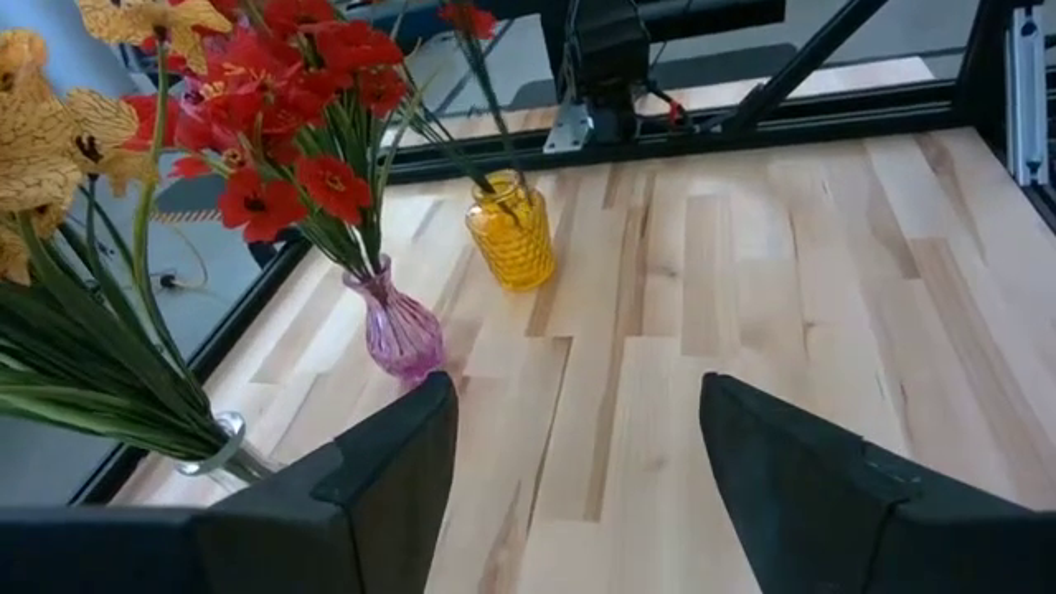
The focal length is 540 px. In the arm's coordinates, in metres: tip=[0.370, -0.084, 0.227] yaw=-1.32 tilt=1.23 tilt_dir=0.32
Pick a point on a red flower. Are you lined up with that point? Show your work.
Red flower: pixel (261, 205)
Where the gripper would land if it went straight down: below the picture
Error right in the picture ≈ -0.139 m
Error up in the picture ≈ 0.144 m
Picture right, in the arm's axes = (cos(yaw), sin(yaw)) = (cos(-1.32), sin(-1.32)) = (0.248, -0.969)
Picture up, in the arm's axes = (-sin(yaw), cos(yaw)) = (0.969, 0.248)
Move = error right · picture right + error up · picture up = -0.139 · (0.248, -0.969) + 0.144 · (0.969, 0.248) = (0.105, 0.170) m
New position = tip + move = (0.370, -0.084) + (0.105, 0.170) = (0.475, 0.086) m
Distance to move = √(0.105² + 0.170²) = 0.200 m
Lined up (within 0.02 m)? 0.200 ≥ 0.02, so no
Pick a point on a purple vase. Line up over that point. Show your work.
Purple vase: pixel (405, 337)
Where the gripper would land if it went straight down: below the picture
Error right in the picture ≈ -0.147 m
Error up in the picture ≈ 0.230 m
Picture right, in the arm's axes = (cos(yaw), sin(yaw)) = (cos(-1.32), sin(-1.32)) = (0.248, -0.969)
Picture up, in the arm's axes = (-sin(yaw), cos(yaw)) = (0.969, 0.248)
Move = error right · picture right + error up · picture up = -0.147 · (0.248, -0.969) + 0.230 · (0.969, 0.248) = (0.186, 0.199) m
New position = tip + move = (0.370, -0.084) + (0.186, 0.199) = (0.556, 0.115) m
Distance to move = √(0.186² + 0.199²) = 0.272 m
Lined up already (within 0.02 m)? 0.272 ≥ 0.02, so no
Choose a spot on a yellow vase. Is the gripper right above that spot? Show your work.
Yellow vase: pixel (507, 223)
Where the gripper would land if it went straight down: below the picture
Error right in the picture ≈ -0.062 m
Error up in the picture ≈ 0.328 m
Picture right, in the arm's axes = (cos(yaw), sin(yaw)) = (cos(-1.32), sin(-1.32)) = (0.248, -0.969)
Picture up, in the arm's axes = (-sin(yaw), cos(yaw)) = (0.969, 0.248)
Move = error right · picture right + error up · picture up = -0.062 · (0.248, -0.969) + 0.328 · (0.969, 0.248) = (0.302, 0.141) m
New position = tip + move = (0.370, -0.084) + (0.302, 0.141) = (0.672, 0.057) m
Distance to move = √(0.302² + 0.141²) = 0.333 m
Lined up (within 0.02 m)? 0.333 ≥ 0.02, so no
